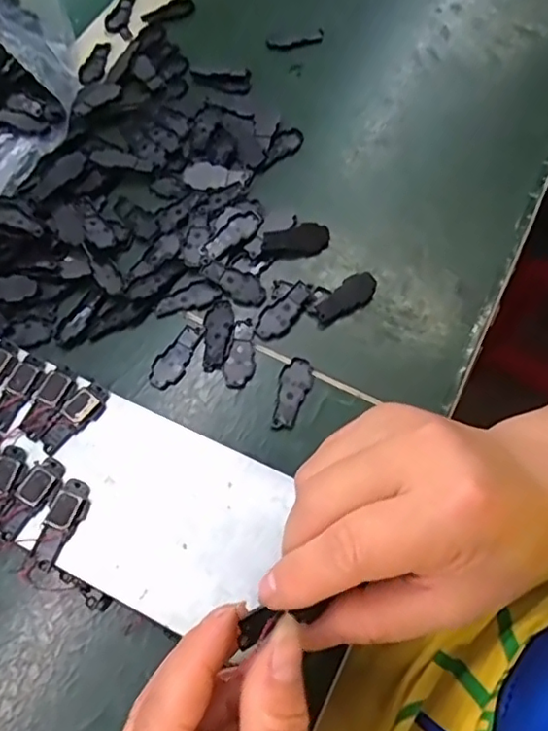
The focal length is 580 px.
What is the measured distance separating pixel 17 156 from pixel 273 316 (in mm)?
195

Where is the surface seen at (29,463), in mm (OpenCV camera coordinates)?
(-113, 45, 270)

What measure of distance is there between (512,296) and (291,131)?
0.827 m

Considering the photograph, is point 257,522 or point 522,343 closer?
point 257,522

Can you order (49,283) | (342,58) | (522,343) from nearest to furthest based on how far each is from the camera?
(49,283)
(342,58)
(522,343)

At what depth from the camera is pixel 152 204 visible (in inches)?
13.79

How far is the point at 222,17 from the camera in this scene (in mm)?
423

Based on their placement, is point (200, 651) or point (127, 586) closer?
point (200, 651)

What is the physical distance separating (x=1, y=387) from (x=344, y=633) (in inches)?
7.75

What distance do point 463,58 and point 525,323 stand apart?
30.12 inches

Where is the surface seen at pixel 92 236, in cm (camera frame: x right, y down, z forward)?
(-10.4, -7.4, 33.5)

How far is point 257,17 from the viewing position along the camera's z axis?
422 millimetres

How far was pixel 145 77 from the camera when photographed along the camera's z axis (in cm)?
39.3

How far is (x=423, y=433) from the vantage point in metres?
0.197

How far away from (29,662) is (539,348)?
1.026 metres

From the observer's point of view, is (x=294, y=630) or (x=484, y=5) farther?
(x=484, y=5)

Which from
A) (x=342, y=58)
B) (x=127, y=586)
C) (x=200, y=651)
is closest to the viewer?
(x=200, y=651)

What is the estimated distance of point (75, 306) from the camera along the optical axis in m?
0.324

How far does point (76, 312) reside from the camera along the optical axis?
1.060 ft

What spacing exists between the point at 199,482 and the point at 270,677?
10.3 centimetres

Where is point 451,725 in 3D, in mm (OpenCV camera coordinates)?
(79, 161, 260)

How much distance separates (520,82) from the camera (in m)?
0.394

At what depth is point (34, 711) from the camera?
24.2cm
